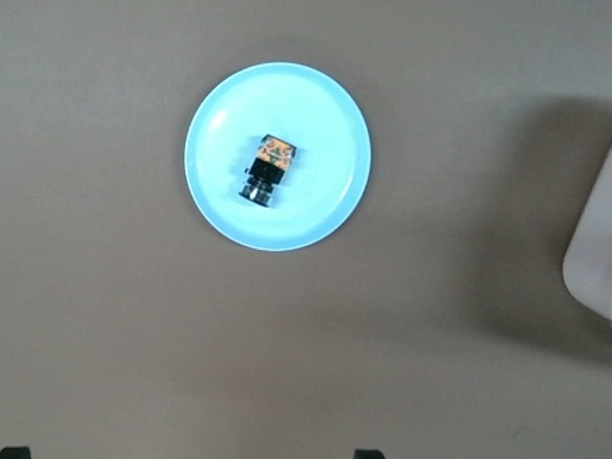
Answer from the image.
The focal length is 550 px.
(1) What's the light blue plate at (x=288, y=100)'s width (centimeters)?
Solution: 18.7
